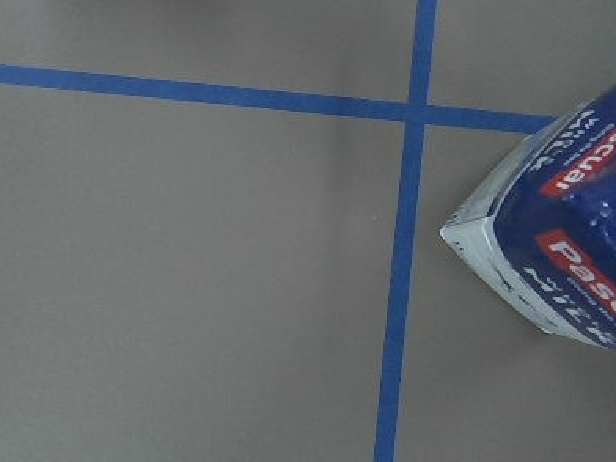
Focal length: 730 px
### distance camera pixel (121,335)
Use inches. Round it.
Looks like 15 inches.

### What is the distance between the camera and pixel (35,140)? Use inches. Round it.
Depth: 15 inches.

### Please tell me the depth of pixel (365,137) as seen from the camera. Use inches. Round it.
15 inches or so.

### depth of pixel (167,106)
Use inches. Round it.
Depth: 15 inches.

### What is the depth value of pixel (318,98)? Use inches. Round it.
Roughly 15 inches.

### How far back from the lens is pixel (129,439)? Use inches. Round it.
15 inches from the camera.

